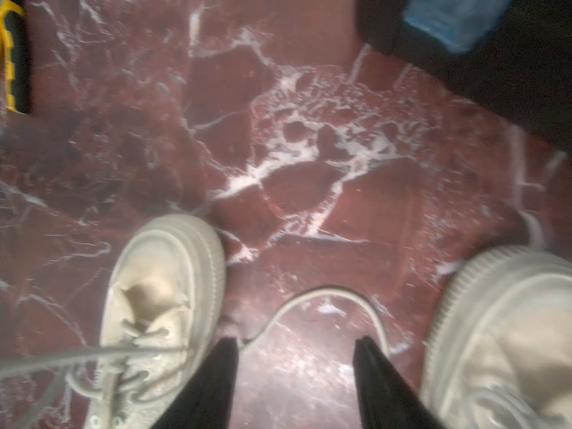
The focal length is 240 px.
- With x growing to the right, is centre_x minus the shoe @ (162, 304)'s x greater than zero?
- yes
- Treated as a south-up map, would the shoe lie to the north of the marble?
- yes
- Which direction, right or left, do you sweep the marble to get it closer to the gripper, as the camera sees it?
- right
